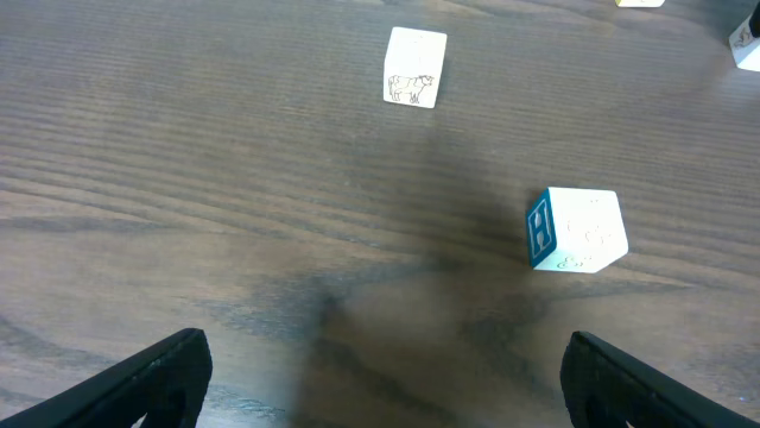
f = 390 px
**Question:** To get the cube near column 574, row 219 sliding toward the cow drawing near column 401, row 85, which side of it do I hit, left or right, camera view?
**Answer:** right

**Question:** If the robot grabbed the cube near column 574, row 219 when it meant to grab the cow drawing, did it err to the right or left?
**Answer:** right

